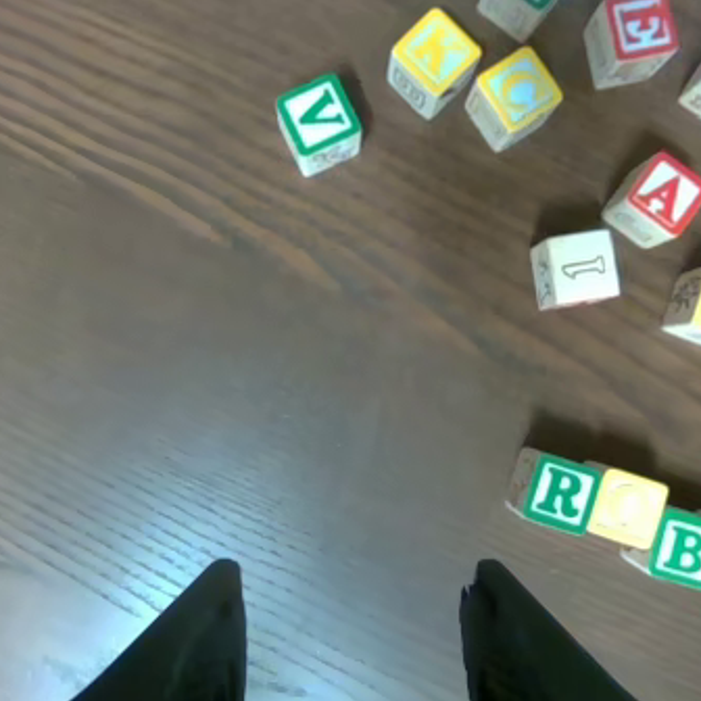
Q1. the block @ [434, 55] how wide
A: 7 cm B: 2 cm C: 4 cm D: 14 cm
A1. C

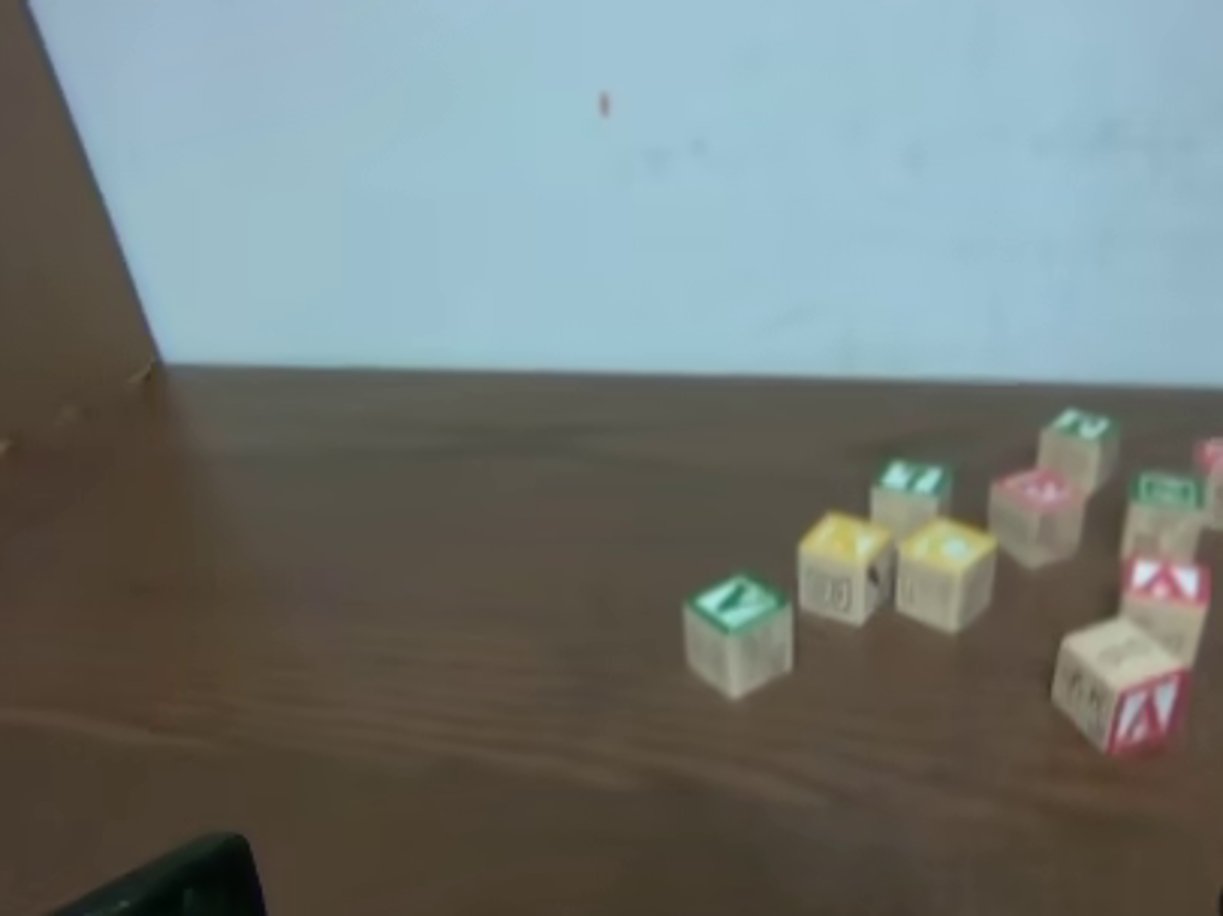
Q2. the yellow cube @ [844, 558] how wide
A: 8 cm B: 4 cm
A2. B

